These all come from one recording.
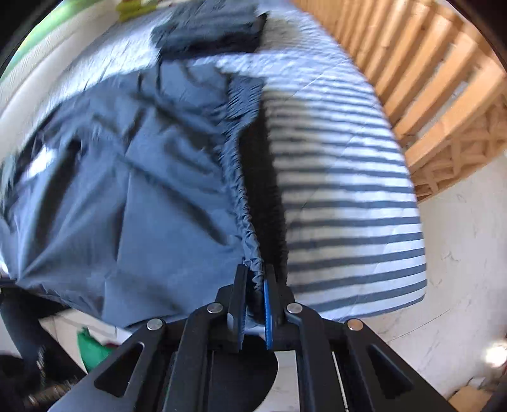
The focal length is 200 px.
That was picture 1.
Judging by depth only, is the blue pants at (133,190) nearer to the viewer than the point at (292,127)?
Yes.
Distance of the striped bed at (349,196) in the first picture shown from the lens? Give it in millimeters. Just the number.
189
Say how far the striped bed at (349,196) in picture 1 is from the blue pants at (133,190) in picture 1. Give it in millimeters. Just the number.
226
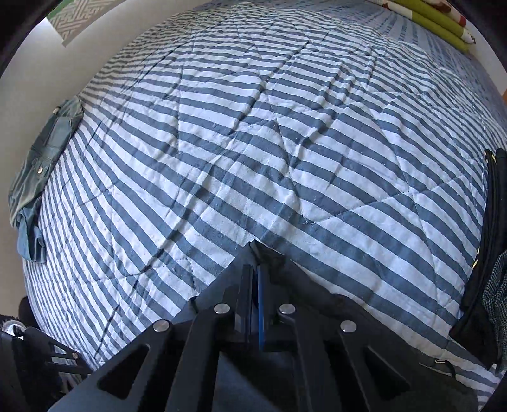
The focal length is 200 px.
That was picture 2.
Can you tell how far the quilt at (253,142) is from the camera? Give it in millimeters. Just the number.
136
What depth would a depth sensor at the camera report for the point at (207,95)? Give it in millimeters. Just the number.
160
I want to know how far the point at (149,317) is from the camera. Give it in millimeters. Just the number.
123
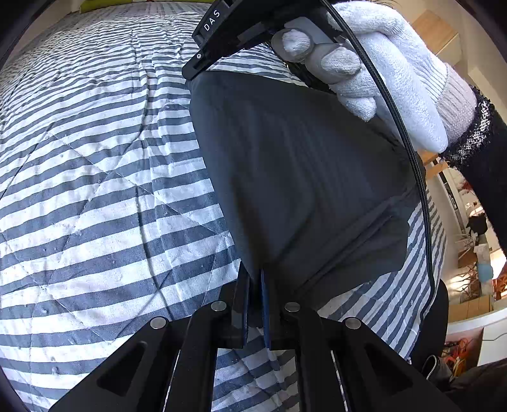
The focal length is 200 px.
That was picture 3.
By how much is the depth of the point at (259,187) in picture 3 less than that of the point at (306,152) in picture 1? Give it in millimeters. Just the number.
65
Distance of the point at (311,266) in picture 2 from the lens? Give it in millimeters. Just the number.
113
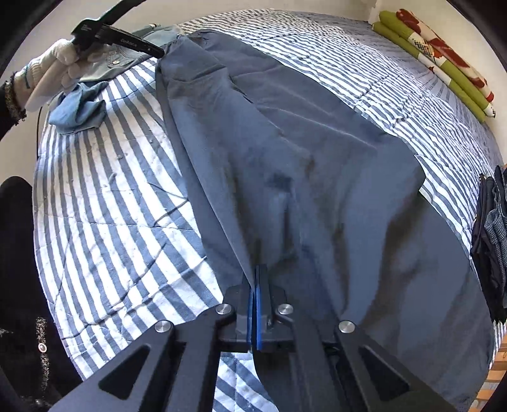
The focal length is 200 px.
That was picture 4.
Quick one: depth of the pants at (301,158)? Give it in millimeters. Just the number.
138
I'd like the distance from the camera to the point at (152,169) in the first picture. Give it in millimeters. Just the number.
178
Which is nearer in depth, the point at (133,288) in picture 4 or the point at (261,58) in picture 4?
point at (133,288) in picture 4
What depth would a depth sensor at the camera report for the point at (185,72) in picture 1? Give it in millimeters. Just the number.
220
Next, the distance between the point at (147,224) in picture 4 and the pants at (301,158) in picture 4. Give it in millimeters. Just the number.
126
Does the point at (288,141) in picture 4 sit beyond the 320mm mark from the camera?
No.
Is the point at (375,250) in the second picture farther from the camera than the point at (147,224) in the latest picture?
No.
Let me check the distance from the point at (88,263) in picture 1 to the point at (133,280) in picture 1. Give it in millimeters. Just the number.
75
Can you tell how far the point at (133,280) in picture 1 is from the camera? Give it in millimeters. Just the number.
156
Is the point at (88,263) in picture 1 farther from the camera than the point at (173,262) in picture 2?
Yes.
